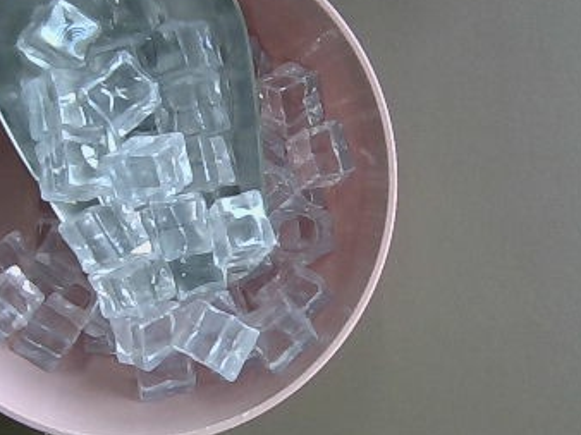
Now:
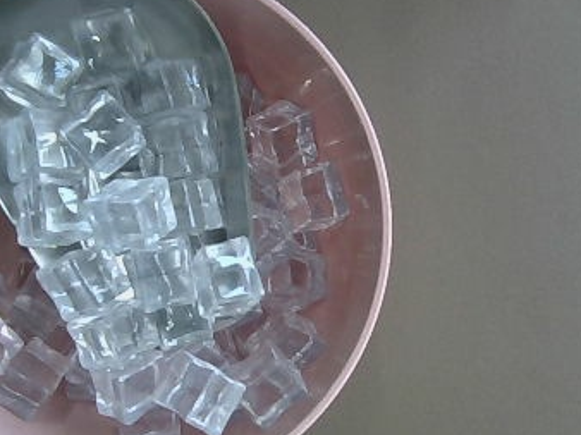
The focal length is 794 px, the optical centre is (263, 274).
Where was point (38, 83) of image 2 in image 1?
[59, 43]
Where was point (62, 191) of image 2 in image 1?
[83, 148]
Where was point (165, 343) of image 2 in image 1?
[181, 293]
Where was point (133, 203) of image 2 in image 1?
[152, 157]
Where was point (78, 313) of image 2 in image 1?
[99, 265]
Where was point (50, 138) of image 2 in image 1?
[70, 98]
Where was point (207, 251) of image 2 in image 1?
[221, 204]
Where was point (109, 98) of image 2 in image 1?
[127, 58]
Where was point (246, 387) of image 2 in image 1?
[260, 333]
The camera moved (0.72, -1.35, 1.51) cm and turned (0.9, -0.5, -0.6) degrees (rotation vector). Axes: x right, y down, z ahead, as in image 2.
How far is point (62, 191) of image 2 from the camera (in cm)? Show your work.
Same point in image 1: (83, 148)
Lens distortion: small
Corrected for the turn = (83, 148) rotated by (-0.9, 0.5, 0.6) degrees = (92, 159)
Disparity in y = 159 − 191 = -32 px
Pixels from centre = 159 − 274 = -115 px
Depth = (focal length × move down − pixels from centre × move ahead) / disparity = (794 × (-1.35) − (-115) × 1.51) / (-32) = (-1071.9 − (-173.65)) / (-32) = -898.25 / (-32) = 28.1 cm
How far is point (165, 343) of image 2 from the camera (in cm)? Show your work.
Same point in image 1: (181, 293)
Lens distortion: small
Corrected for the turn = (181, 293) rotated by (-0.9, 0.5, 0.6) degrees = (188, 305)
Disparity in y = 305 − 343 = -38 px
Pixels from centre = 305 − 274 = 31 px
Depth = (focal length × move down − pixels from centre × move ahead) / disparity = (794 × (-1.35) − 31 × 1.51) / (-38) = (-1071.9 − 46.81) / (-38) = -1118.71 / (-38) = 29.4 cm
